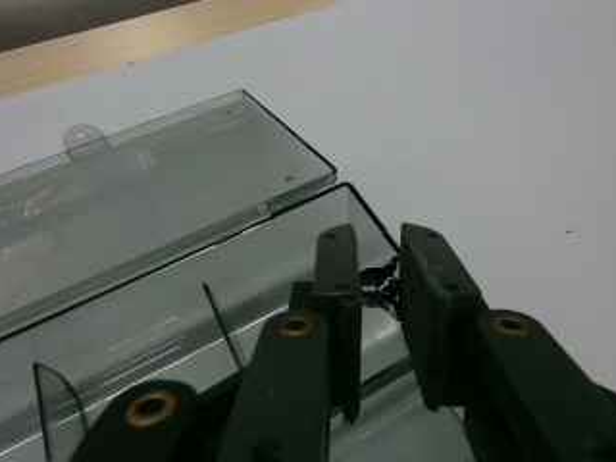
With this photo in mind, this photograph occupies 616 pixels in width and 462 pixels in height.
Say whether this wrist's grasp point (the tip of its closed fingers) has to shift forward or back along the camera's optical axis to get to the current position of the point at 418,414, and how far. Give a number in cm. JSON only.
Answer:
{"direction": "forward", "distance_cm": 3.4}

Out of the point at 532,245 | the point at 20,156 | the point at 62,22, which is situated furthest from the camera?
the point at 62,22

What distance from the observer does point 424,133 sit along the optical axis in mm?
224

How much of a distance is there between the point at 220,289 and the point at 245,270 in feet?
0.04

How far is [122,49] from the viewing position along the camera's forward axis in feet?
1.02

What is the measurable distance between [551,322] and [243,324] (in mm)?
124

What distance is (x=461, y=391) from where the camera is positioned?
0.08 metres

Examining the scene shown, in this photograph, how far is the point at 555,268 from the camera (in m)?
0.17

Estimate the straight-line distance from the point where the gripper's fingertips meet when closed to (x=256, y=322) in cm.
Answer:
7.5

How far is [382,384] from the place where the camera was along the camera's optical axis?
149 millimetres

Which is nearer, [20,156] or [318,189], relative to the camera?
[318,189]

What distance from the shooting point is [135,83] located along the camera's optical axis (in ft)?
0.86

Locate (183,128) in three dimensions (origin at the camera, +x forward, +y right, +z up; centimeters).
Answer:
(23.4, -6.8, 5.7)

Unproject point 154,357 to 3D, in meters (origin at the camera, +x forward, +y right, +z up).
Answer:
(0.163, -0.058, -0.048)

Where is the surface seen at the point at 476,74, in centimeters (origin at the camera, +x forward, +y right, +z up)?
(25.1, 10.5, 9.8)

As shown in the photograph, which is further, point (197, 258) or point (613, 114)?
point (613, 114)

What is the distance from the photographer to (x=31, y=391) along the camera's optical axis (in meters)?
0.16

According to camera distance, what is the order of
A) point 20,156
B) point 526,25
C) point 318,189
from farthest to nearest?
point 526,25 > point 20,156 > point 318,189

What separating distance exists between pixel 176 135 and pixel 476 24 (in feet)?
0.72

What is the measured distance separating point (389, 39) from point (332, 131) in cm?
9.9

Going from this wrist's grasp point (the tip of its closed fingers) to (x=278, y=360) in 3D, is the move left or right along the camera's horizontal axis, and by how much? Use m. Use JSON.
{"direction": "left", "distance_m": 0.024}

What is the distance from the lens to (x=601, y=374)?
0.15 metres

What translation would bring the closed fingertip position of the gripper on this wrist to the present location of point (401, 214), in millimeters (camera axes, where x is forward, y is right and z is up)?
(83, 25, 14)

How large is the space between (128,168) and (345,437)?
16.6cm

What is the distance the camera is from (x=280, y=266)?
0.595 ft

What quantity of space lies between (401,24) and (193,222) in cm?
20.4

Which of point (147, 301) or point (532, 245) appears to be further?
point (532, 245)
